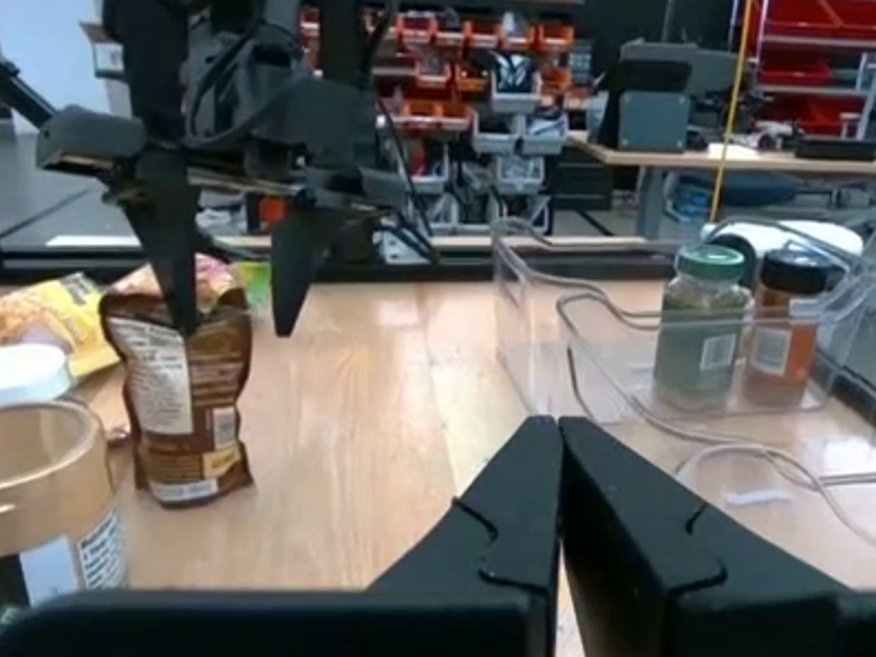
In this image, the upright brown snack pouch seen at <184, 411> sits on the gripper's left.
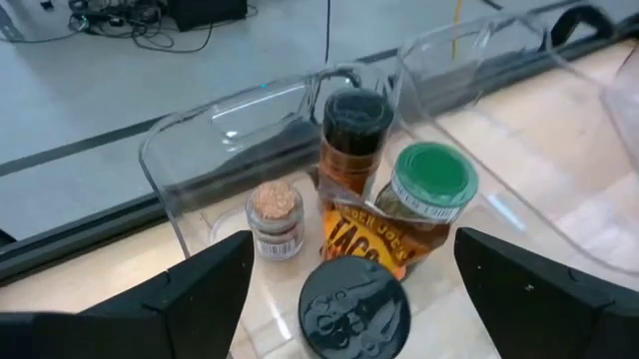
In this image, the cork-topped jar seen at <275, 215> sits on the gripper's left.
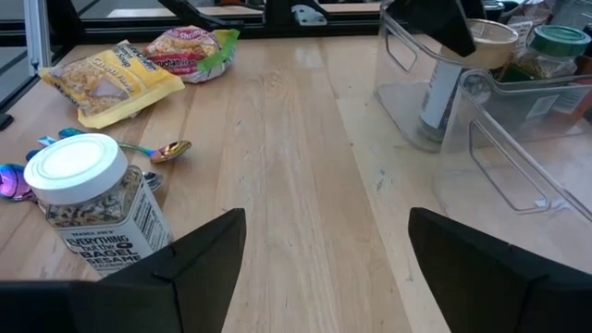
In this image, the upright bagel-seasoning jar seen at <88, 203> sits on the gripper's left.
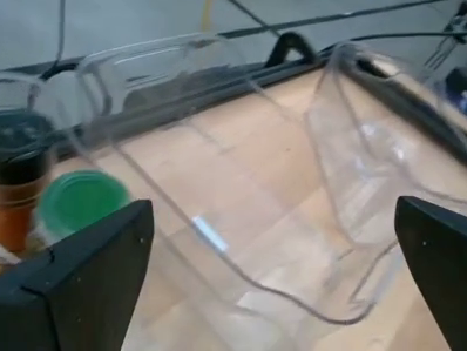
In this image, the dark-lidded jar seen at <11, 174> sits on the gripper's left.
